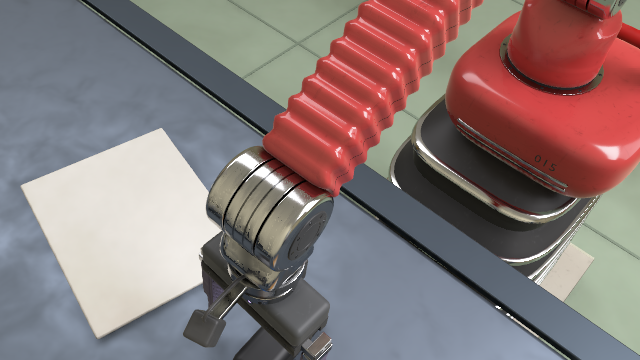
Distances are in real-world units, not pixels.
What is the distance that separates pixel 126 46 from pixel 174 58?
9.9 centimetres

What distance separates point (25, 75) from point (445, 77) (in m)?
1.604

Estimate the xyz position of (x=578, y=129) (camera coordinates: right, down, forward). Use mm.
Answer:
(399, -78, 932)

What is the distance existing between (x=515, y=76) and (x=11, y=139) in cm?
80.4

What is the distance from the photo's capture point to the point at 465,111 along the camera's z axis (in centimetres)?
102.3

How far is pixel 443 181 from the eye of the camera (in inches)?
43.40

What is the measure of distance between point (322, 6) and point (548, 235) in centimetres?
169.7

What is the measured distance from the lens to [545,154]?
95.4 centimetres

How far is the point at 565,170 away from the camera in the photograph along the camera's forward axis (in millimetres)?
947

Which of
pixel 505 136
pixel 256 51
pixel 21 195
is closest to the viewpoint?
pixel 21 195

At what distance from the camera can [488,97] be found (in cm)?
98.1

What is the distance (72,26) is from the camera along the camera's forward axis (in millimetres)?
1102

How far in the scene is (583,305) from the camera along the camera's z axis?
1688mm

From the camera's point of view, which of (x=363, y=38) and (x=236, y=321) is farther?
(x=236, y=321)

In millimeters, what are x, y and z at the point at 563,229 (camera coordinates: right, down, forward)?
(449, 91, 1113)

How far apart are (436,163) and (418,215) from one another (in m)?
0.254

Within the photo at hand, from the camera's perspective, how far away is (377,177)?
0.906m

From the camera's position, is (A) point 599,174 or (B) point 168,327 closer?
(B) point 168,327

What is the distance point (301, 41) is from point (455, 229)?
1642mm

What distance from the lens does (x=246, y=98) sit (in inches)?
39.28

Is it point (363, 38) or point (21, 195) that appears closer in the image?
point (363, 38)

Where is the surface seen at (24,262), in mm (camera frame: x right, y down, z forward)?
(-386, 108, 788)

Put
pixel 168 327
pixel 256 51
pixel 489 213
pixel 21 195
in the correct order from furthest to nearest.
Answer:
1. pixel 256 51
2. pixel 489 213
3. pixel 21 195
4. pixel 168 327
